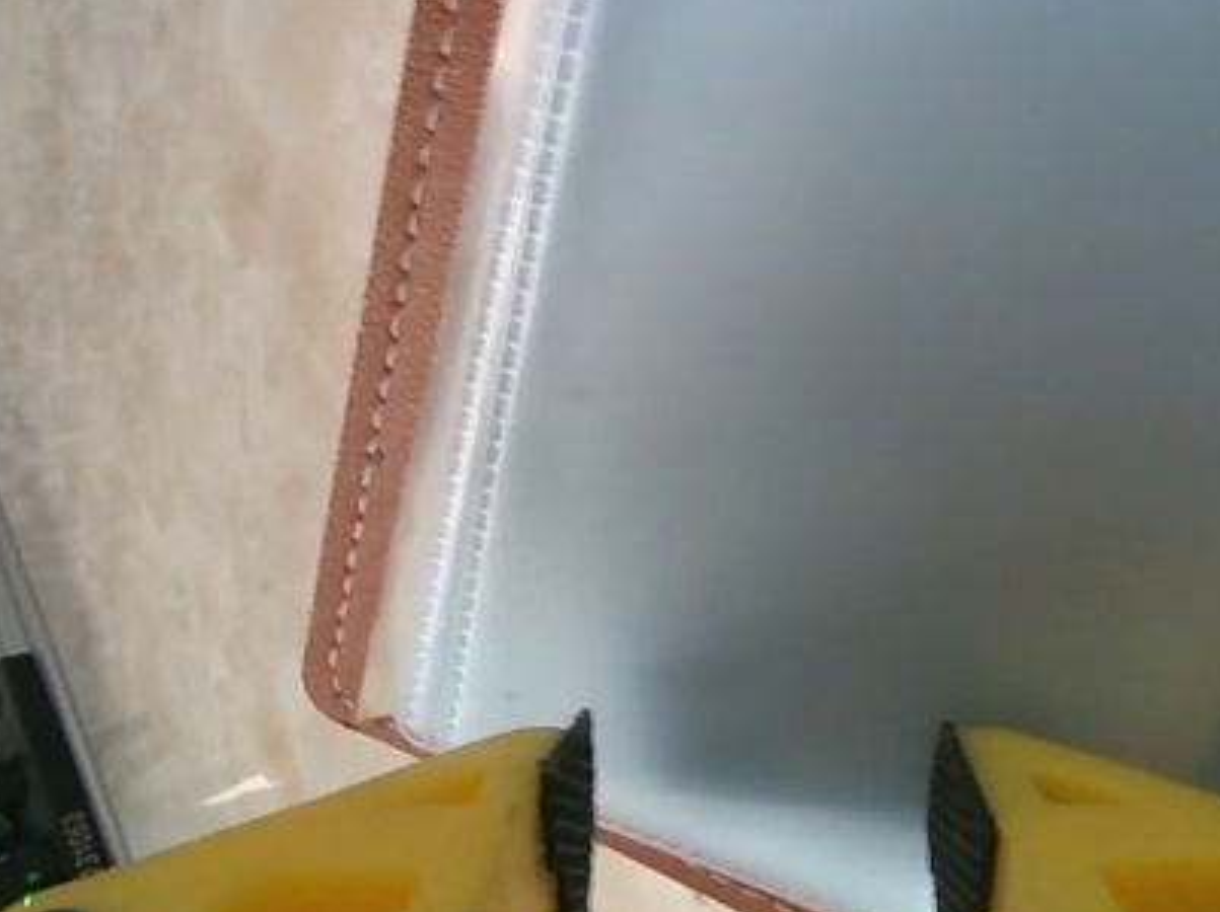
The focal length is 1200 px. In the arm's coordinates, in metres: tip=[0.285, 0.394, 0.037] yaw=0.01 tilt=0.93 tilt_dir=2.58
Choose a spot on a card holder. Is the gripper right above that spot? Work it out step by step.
Card holder: at (880, 345)
Going straight down, the gripper lands at: (841, 760)
Gap right in the picture ≈ 0.008 m
Gap up in the picture ≈ 0.035 m
Picture right, in the arm's axes = (cos(yaw), sin(yaw)) = (cos(0.01), sin(0.01)) = (1.000, 0.010)
Picture up, in the arm's axes = (-sin(yaw), cos(yaw)) = (-0.010, 1.000)
Move = gap right × picture right + gap up × picture up = 0.008 × (1.000, 0.010) + 0.035 × (-0.010, 1.000) = (0.008, 0.035) m
New position = tip + move = (0.285, 0.394) + (0.008, 0.035) = (0.293, 0.429) m
Length of the move = √(0.008² + 0.035²) = 0.036 m
Lined up (within 0.02 m)? 0.036 ≥ 0.02, so no
